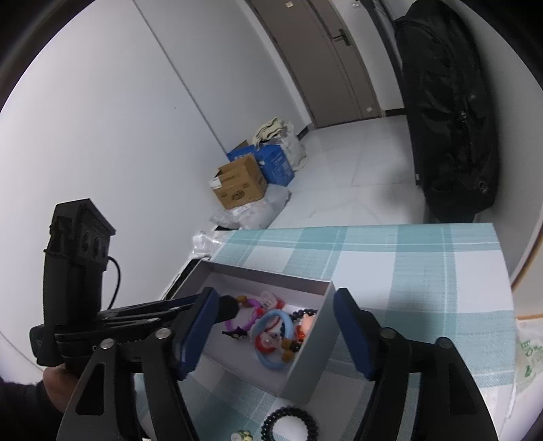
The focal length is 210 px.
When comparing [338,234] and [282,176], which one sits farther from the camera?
[282,176]

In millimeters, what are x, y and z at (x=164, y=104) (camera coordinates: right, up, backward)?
(-648, 756, -906)

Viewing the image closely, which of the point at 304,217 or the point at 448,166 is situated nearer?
the point at 448,166

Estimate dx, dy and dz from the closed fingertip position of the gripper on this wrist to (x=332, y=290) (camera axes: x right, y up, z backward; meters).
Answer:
(0.042, -0.006, -0.025)

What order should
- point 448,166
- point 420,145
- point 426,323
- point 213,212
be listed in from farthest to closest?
point 213,212, point 420,145, point 448,166, point 426,323

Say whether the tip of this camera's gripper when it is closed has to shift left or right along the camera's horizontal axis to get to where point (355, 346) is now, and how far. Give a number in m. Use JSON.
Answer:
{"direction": "right", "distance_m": 0.032}

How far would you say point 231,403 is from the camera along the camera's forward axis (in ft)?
0.518

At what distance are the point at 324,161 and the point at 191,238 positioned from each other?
1.096m

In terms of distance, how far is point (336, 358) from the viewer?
161 mm

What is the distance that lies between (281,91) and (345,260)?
89.31 inches

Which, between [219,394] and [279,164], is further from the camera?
[279,164]

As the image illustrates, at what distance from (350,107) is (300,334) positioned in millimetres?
2429

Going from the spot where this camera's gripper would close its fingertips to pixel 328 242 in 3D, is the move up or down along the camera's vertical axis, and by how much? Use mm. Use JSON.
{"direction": "up", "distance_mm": 27}

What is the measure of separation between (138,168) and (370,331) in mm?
1141

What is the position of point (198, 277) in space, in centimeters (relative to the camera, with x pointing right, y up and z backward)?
(-10.3, -5.5, -25.8)

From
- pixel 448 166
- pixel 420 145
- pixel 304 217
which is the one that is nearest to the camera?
pixel 448 166

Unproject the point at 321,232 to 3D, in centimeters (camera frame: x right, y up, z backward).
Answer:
(6.5, 0.5, -30.0)

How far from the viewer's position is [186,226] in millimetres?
1109

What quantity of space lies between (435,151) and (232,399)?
0.461 m

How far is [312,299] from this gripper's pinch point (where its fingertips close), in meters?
0.074

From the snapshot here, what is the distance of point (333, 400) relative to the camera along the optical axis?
5.12 inches

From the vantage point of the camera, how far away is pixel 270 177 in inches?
50.77

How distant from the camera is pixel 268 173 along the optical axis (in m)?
1.265

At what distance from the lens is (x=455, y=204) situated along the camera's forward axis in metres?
0.281

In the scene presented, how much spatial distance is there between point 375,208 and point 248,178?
670 mm

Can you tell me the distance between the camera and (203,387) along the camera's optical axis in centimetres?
18.2

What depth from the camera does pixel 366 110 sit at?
6.047 ft
